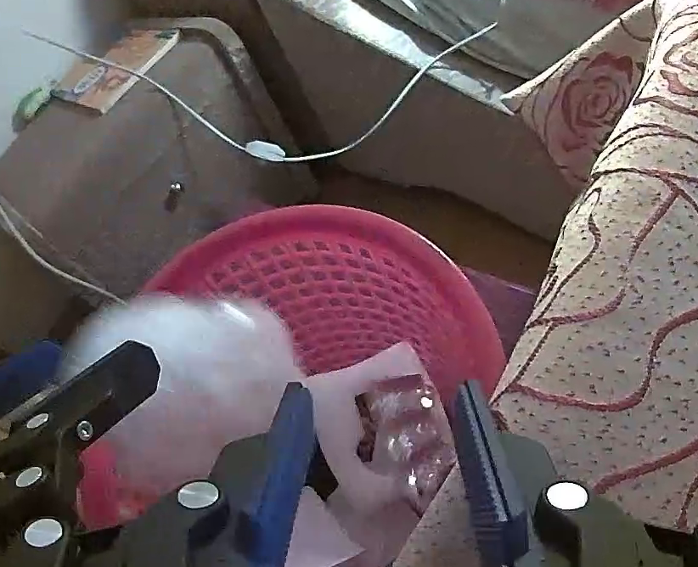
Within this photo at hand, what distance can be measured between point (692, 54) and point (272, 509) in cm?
19.3

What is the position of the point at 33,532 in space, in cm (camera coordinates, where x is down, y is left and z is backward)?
(4.1, 5.2, -6.7)

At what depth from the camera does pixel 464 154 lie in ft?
2.398

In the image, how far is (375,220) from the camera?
0.235m

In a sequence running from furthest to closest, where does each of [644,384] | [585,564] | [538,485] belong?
[644,384] → [538,485] → [585,564]

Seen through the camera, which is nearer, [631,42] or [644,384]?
[644,384]

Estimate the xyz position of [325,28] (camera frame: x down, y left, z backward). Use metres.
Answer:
(-0.352, 0.036, -0.665)

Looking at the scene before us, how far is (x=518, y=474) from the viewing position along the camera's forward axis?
0.280 feet

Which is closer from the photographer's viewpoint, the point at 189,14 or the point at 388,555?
the point at 388,555

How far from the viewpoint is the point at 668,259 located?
0.117 metres

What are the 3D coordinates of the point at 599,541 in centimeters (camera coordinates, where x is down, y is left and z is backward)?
(3.9, -3.7, -6.5)

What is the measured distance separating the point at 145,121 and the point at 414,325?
60.1 cm

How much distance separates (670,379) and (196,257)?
0.748ft

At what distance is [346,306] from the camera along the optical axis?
0.278 meters

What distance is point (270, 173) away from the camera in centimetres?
90.1

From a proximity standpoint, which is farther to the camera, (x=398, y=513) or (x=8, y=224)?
(x=8, y=224)

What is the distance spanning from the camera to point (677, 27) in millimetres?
160

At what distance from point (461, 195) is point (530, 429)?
2.468ft

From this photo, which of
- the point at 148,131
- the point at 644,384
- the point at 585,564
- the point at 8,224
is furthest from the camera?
the point at 148,131

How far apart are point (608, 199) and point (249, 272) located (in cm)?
19.0

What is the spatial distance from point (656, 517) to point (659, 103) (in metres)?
0.129

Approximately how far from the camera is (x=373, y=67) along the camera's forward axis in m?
0.679

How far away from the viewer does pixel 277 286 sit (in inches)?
11.10
